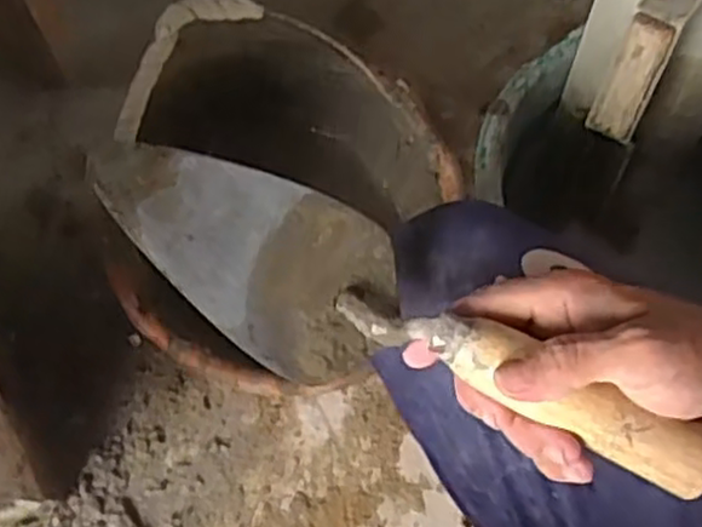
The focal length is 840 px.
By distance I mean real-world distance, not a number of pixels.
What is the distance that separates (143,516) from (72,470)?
6.9 cm

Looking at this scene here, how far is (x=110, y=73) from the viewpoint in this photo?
2.470ft

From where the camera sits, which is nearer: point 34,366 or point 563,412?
point 563,412

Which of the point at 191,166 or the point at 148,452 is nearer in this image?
the point at 191,166

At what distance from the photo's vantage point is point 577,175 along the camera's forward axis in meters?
0.665

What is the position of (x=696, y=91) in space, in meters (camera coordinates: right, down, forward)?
(0.239, -0.119, 0.592)

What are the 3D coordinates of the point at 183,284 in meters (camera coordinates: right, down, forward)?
(-0.078, 0.010, 0.391)

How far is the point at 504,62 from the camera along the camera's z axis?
81.9cm

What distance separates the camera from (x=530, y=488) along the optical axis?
1.433 feet

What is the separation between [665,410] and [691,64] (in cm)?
31.2

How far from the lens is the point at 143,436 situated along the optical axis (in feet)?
2.291

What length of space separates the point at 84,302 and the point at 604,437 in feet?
1.687

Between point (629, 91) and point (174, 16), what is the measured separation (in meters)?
0.292

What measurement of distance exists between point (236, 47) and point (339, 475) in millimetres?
352

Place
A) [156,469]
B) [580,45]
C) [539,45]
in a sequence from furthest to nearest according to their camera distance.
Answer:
[539,45], [156,469], [580,45]

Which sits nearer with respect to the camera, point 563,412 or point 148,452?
point 563,412

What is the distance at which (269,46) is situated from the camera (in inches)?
24.22

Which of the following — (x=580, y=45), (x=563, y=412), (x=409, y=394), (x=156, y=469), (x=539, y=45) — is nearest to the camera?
(x=563, y=412)

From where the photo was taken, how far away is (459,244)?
45.4 centimetres

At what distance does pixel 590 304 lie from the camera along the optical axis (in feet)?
1.223

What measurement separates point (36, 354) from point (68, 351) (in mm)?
26

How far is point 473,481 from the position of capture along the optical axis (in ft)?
1.501

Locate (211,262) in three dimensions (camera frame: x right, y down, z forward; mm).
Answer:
(-66, -1, 394)
